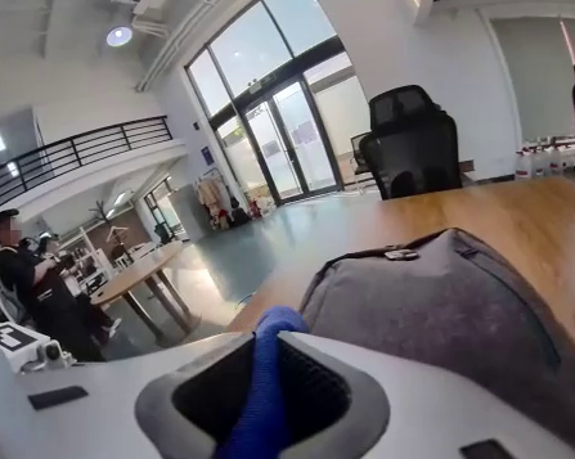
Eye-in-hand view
Need to know if the spot at [332, 265] is further from the camera than the spot at [122, 106]. True or false?
False

Of the spot at [224, 194] and the spot at [291, 73], which one is farther from the camera?
The spot at [224, 194]

What's the z-distance of the spot at [91, 282] from the camera? [meters]
3.27 metres

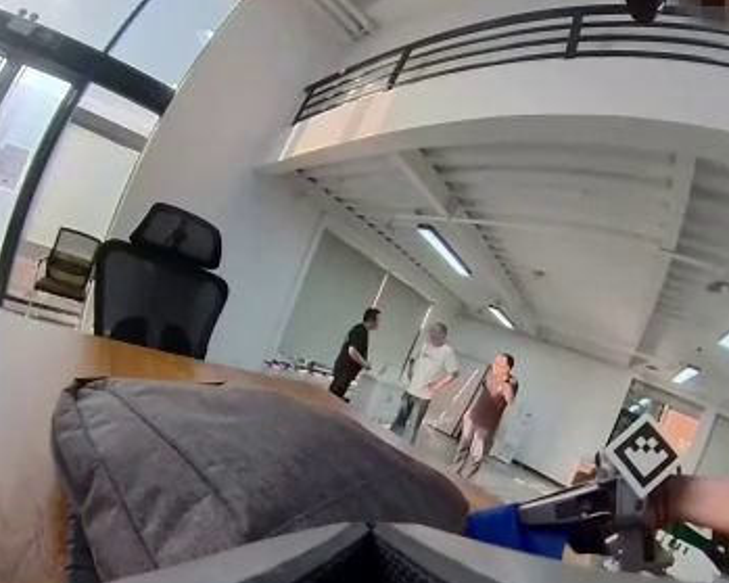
Need to know if the spot at [287, 245] is further from the camera than the spot at [241, 134]. True or false?
True

Of the spot at [82, 458] and the spot at [291, 74], which one is farther from the camera?
The spot at [291, 74]

What's the z-distance of the spot at [264, 132] from the camera? [meters]
3.69 metres

